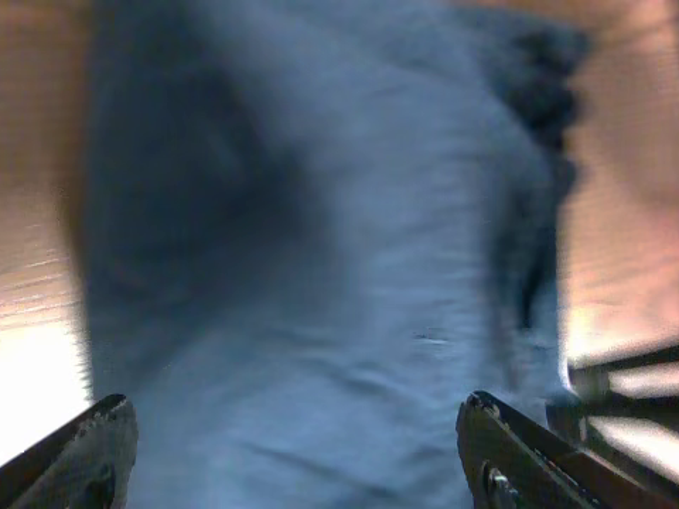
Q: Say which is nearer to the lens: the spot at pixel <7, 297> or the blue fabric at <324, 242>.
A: The spot at pixel <7, 297>.
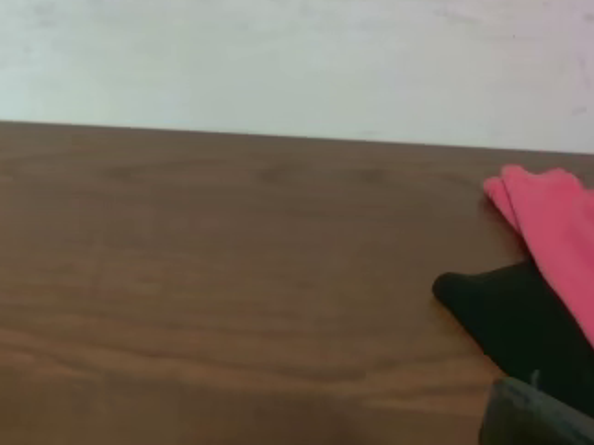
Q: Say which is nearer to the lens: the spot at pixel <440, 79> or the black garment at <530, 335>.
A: The black garment at <530, 335>.
